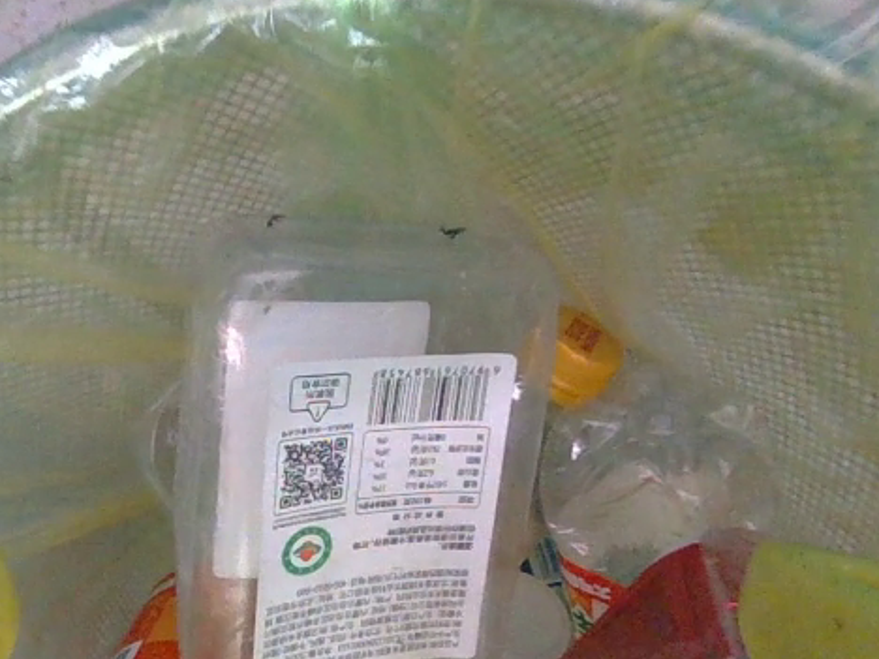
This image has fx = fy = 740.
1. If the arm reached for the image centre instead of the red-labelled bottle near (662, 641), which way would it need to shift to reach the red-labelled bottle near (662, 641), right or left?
right
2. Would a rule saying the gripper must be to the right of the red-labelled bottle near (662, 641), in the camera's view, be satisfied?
no
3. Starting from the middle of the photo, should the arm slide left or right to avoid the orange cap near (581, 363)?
left
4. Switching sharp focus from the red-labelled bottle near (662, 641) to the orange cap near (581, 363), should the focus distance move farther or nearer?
farther
